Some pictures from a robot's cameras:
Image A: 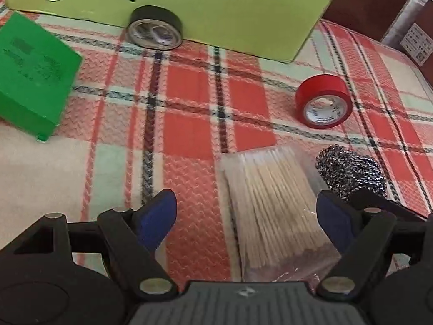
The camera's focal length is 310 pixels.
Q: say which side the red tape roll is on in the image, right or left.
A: right
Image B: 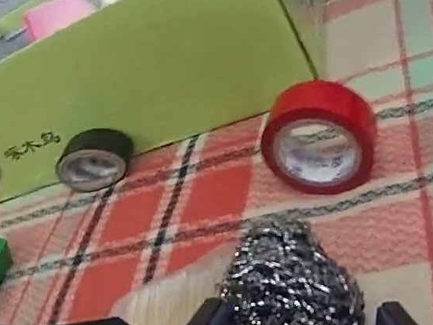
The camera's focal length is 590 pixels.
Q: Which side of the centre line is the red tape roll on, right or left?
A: right
